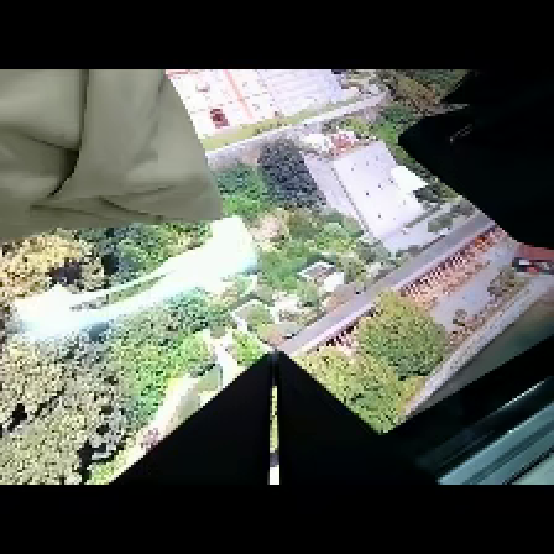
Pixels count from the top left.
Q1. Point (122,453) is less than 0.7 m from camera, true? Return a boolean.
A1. true

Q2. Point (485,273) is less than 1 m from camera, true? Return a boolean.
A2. true

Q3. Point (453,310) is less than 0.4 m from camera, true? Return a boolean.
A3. false

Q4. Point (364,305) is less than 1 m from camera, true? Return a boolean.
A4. true

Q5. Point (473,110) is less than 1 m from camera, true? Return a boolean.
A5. true

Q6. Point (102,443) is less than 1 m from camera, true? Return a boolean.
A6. true

